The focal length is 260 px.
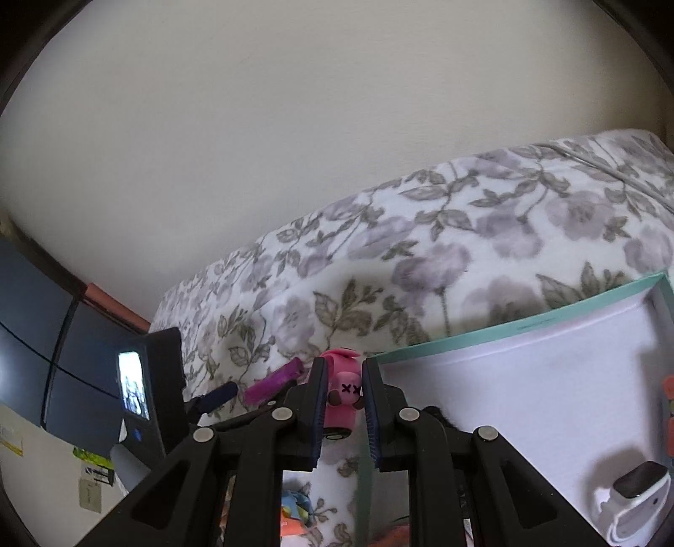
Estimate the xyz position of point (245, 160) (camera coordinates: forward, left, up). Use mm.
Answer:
(337, 147, 209)

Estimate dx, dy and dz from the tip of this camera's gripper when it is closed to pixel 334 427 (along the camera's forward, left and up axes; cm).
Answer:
(-2.6, 0.4, -2.1)

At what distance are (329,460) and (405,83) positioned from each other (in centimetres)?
38.4

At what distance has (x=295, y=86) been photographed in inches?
9.28

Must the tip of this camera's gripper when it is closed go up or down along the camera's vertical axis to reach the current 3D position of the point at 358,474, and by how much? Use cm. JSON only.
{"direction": "down", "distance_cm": 9.5}

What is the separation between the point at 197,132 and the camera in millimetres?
297

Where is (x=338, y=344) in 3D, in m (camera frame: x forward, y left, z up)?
(0.234, 0.003, -0.044)

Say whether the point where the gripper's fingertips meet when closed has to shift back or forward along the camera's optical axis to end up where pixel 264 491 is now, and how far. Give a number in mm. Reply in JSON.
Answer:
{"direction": "back", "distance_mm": 84}

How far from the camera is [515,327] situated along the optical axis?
0.430 ft

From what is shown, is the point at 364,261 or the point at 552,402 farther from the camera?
the point at 364,261

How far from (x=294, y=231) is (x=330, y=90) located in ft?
0.712

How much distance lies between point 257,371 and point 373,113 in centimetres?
33.5

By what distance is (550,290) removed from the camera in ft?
0.474

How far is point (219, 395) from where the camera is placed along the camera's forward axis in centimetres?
24.5

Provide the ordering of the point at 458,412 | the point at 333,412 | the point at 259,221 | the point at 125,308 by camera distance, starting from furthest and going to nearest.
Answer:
the point at 125,308 > the point at 259,221 > the point at 458,412 > the point at 333,412

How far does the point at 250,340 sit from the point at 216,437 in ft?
0.870

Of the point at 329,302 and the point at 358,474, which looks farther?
the point at 329,302

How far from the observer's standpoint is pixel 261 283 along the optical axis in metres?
0.369

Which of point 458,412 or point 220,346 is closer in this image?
point 458,412

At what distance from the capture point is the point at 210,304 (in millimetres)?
446

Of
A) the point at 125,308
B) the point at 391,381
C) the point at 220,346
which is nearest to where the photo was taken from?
the point at 391,381

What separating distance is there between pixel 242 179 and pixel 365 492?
0.434m

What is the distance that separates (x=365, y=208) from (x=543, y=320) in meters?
0.249

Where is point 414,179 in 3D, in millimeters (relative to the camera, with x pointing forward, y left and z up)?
(288, -90, 144)

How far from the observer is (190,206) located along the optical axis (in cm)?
44.0

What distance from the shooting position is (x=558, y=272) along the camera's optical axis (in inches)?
5.68

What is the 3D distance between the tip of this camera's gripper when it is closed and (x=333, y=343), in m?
0.109
